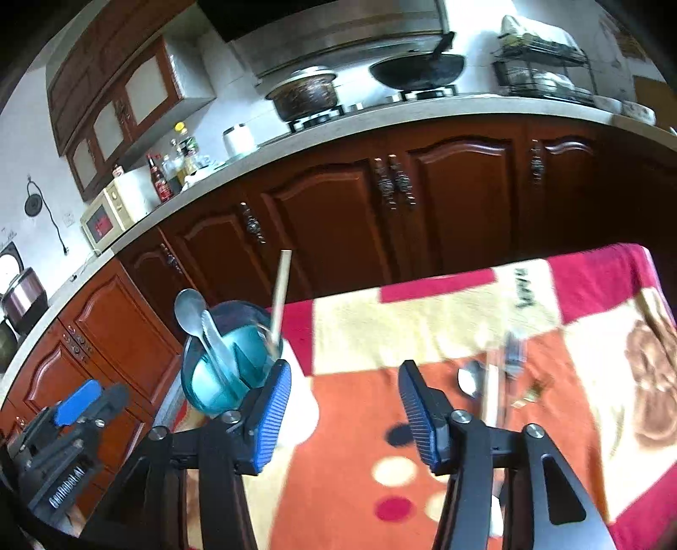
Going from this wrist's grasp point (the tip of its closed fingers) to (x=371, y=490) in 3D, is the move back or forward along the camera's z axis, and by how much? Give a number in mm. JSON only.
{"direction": "forward", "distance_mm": 72}

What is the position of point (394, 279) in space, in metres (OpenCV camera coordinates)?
(0.166, -0.066, 0.798)

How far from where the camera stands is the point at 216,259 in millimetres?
820

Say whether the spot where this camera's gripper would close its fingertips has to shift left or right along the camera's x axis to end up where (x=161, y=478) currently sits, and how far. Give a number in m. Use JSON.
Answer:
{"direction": "left", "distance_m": 0.053}

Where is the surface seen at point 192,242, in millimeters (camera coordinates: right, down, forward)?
(-519, -203, 785)

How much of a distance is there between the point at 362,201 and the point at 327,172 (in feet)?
0.395

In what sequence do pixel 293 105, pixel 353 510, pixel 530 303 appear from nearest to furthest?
pixel 353 510
pixel 530 303
pixel 293 105

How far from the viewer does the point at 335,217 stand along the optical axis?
692mm

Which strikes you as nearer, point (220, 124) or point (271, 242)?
point (271, 242)

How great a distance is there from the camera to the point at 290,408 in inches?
9.29

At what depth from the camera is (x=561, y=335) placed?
24.0 cm

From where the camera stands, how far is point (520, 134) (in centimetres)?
45.2

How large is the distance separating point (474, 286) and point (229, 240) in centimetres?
72.6

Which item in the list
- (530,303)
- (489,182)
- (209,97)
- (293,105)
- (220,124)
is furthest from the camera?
(220,124)

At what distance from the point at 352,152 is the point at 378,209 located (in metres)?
0.170

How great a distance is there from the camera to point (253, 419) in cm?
7.6

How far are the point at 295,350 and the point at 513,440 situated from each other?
0.316 m

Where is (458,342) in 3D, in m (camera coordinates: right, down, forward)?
(0.144, 0.051, 0.294)

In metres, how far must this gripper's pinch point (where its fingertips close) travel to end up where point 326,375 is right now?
0.210

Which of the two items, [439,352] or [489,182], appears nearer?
[439,352]

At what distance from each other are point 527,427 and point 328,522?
222 mm

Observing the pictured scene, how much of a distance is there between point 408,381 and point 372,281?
72.3cm

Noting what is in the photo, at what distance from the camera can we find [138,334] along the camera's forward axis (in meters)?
0.947

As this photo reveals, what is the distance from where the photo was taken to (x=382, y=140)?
541 mm

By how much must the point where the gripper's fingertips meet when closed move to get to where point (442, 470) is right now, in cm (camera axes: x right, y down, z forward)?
(3.0, 1.5, -6.6)

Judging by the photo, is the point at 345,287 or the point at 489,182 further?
the point at 345,287

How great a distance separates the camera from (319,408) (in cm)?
29.7
